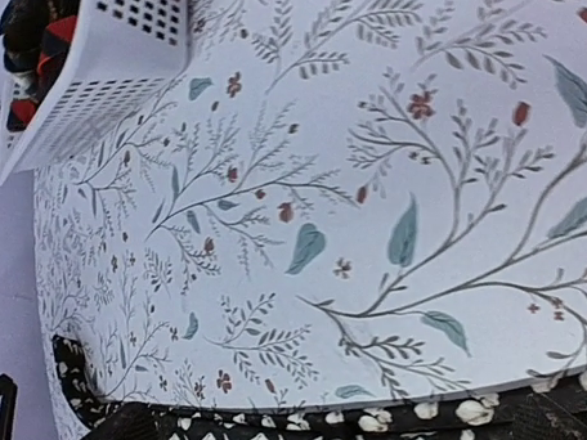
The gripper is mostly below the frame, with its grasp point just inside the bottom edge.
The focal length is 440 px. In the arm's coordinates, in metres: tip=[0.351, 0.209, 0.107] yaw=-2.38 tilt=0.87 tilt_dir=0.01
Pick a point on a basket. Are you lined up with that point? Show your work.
Basket: pixel (130, 41)
Spot straight below the gripper: (489, 343)
Error right in the image ~ -0.200 m
Error up in the image ~ 0.182 m
Image right, in the arm's axes = (cos(yaw), sin(yaw)) = (cos(-2.38), sin(-2.38)) = (-0.724, -0.690)
Image up, in the arm's axes = (-sin(yaw), cos(yaw)) = (0.690, -0.724)
Move = error right * image right + error up * image up = -0.200 * (-0.724, -0.690) + 0.182 * (0.690, -0.724) = (0.270, 0.006) m
Target = tip + move = (0.351, 0.209) + (0.270, 0.006) = (0.621, 0.215) m
Distance to move = sqrt(0.270**2 + 0.006**2) = 0.270 m
Lined up (within 0.02 m)? 0.270 >= 0.02, so no
